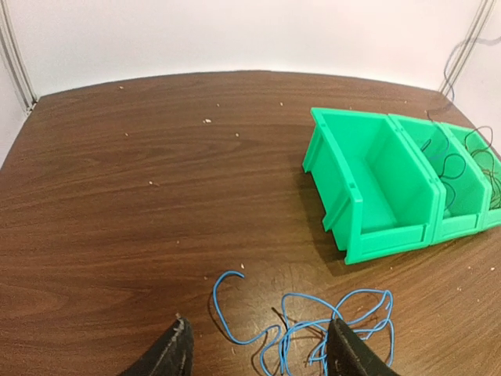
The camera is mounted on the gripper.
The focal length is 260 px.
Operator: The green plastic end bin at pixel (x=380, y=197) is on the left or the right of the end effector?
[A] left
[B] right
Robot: B
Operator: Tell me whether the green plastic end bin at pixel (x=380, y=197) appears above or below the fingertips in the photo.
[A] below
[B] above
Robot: B
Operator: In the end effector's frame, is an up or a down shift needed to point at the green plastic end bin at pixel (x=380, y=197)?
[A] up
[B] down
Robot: B
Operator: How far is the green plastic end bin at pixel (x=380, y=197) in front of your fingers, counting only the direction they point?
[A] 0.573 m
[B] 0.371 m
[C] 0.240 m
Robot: C
